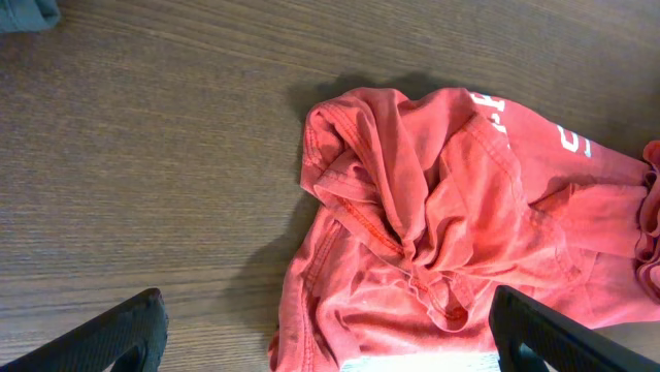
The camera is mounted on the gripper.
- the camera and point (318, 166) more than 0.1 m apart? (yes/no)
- Yes.
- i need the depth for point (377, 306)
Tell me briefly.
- Point (377, 306) lies at roughly 0.238 m from the camera.
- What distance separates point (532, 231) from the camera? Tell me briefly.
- Relative to the camera, point (532, 231) sits at a depth of 0.280 m.
